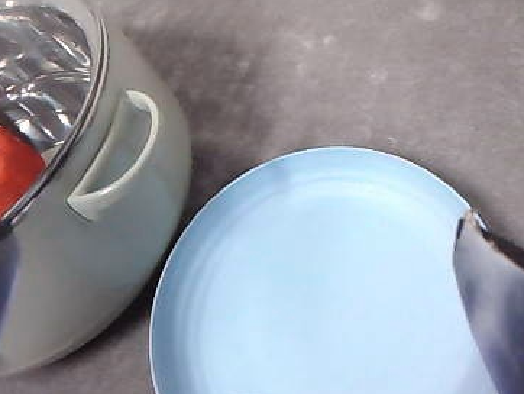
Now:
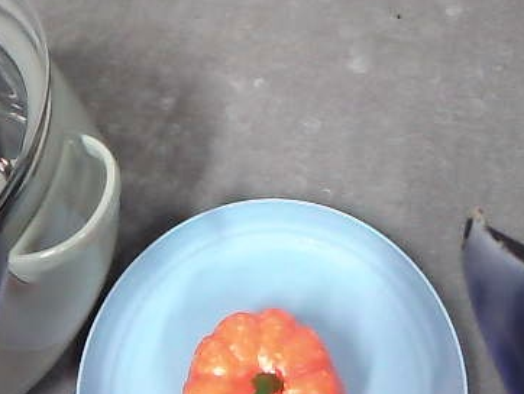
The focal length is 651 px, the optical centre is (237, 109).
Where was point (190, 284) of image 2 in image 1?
[256, 230]
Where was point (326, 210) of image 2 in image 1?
[383, 156]
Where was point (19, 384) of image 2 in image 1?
[101, 313]
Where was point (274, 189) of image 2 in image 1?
[339, 139]
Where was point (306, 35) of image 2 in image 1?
out of view
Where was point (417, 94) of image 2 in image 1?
[489, 37]
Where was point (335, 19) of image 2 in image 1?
out of view
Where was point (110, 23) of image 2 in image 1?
out of view
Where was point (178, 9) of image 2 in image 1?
out of view
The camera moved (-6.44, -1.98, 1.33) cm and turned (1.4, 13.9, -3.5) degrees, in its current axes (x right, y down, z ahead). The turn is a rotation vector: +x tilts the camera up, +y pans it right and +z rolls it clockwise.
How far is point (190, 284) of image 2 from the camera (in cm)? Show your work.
Match in image 1: (256, 230)
Lens distortion: small
Corrected for the turn = (256, 230) rotated by (-1.4, -13.9, 3.5) degrees = (87, 246)
Shift in x = 87 − 190 = -103 px
Pixels from centre = 87 − 237 = -150 px
Depth = (focal length × move right − pixels from centre × move ahead) ÷ shift = (651 × (-6.44) − (-150) × 1.33) ÷ (-103) = (-4192.44 − (-199.5)) ÷ (-103) = -3992.94 ÷ (-103) = 38.8 cm
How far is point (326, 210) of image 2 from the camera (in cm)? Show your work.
Match in image 1: (383, 156)
Lens distortion: small
Corrected for the turn = (383, 156) rotated by (-1.4, -13.9, 3.5) degrees = (219, 175)
Shift in x = 219 − 326 = -107 px
Pixels from centre = 219 − 237 = -18 px
Depth = (focal length × move right − pixels from centre × move ahead) ÷ shift = (651 × (-6.44) − (-18) × 1.33) ÷ (-107) = (-4192.44 − (-23.94)) ÷ (-107) = -4168.5 ÷ (-107) = 39.0 cm
